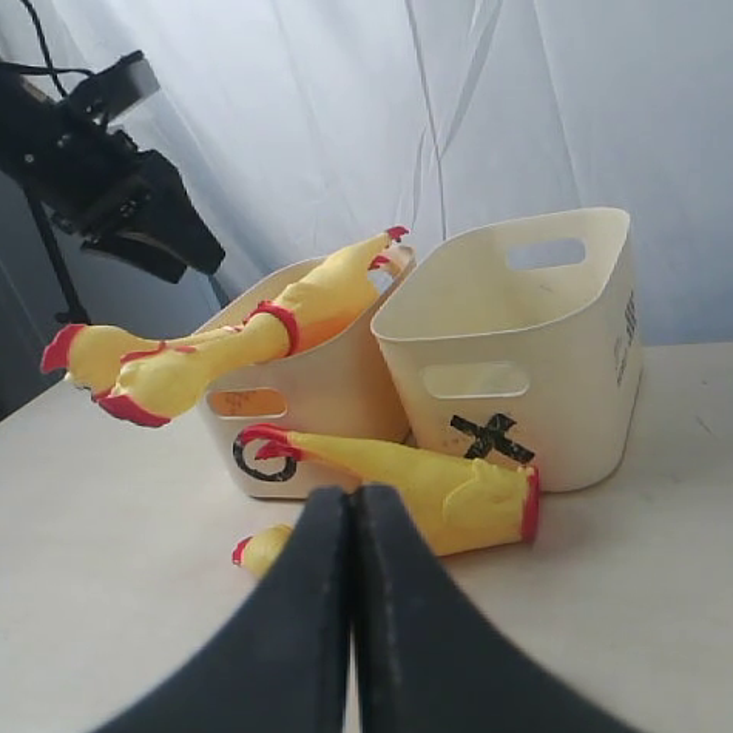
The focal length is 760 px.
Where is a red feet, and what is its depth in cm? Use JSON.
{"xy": [57, 351], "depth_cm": 55.0}
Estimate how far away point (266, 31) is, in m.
0.914
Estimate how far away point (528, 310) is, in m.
0.751
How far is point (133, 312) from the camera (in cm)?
151.6
